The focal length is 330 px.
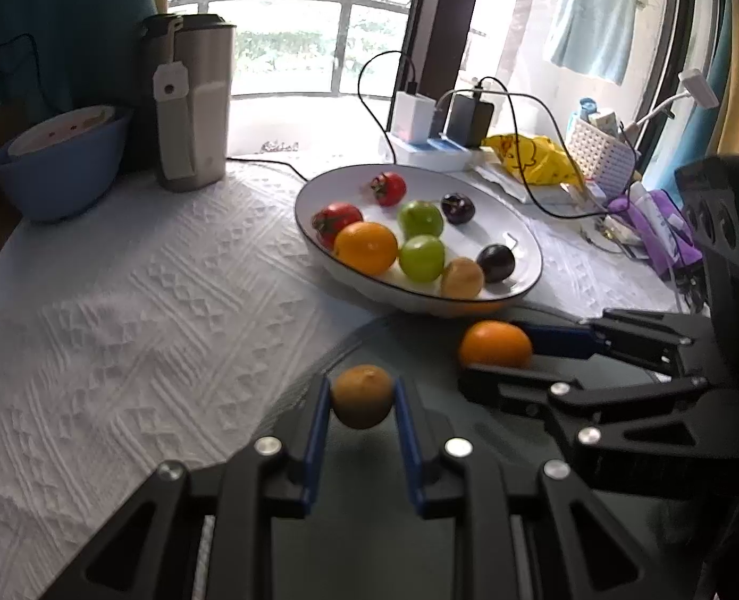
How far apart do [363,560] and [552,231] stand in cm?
33.9

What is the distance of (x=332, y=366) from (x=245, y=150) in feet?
5.338

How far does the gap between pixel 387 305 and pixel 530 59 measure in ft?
7.375

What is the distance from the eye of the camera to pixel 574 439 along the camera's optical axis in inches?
3.06

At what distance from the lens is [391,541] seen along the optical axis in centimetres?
10.1

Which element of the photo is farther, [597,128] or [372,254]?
[597,128]

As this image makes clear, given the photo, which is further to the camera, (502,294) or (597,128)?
(597,128)

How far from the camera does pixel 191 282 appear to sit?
0.583ft

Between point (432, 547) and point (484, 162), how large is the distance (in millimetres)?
396

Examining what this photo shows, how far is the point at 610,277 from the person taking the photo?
0.270 meters

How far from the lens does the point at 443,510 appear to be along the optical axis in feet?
0.216

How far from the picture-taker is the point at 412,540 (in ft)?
0.333

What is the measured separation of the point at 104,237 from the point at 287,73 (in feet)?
5.611

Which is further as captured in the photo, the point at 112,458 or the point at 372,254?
the point at 372,254

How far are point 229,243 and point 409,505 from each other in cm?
19.4

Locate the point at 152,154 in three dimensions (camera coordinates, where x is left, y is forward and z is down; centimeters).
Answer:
(22.7, 26.2, -15.5)

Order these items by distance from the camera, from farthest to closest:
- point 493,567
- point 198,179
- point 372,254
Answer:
point 198,179 → point 372,254 → point 493,567

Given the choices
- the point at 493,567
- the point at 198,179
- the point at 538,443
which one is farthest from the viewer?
the point at 198,179

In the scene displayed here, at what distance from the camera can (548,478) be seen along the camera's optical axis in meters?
0.062

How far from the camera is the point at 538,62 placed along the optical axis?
1.437 metres

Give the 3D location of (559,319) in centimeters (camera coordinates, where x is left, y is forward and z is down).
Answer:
(-13.9, 20.9, 1.4)

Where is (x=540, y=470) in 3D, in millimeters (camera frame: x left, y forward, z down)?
(-44, 66, 43)

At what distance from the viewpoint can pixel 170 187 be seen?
0.804 feet
